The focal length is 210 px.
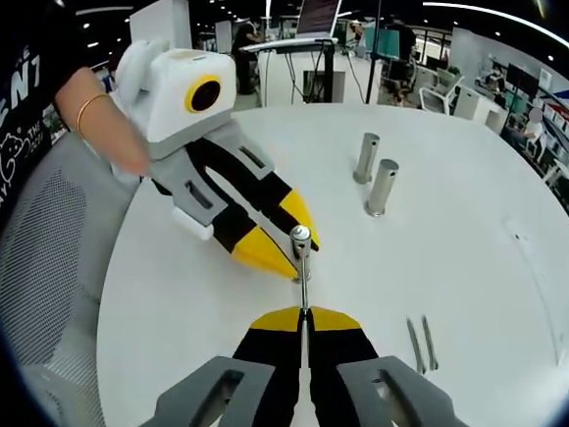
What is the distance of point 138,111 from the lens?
9.6 centimetres

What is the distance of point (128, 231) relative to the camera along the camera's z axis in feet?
0.73

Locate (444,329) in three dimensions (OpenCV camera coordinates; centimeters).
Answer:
(14.3, 10.5, 12.4)

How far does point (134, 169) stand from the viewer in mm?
151

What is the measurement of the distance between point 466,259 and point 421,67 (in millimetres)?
4137

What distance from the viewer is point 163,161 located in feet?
0.41

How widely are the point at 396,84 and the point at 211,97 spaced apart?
4098mm

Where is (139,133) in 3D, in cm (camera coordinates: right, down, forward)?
(-9.8, -5.3, 10.8)

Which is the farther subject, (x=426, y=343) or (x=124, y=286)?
(x=124, y=286)

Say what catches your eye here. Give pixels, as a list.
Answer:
- cotter pin [304, 275]

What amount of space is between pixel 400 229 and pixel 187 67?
239 millimetres

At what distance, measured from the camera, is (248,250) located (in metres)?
0.13

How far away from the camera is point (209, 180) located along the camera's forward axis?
0.14 m

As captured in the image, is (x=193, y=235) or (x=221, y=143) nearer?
(x=221, y=143)

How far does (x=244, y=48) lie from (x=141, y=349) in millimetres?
622

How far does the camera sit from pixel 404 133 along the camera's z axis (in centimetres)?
36.7

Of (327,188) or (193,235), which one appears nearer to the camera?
(193,235)

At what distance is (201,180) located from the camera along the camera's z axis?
13.5cm
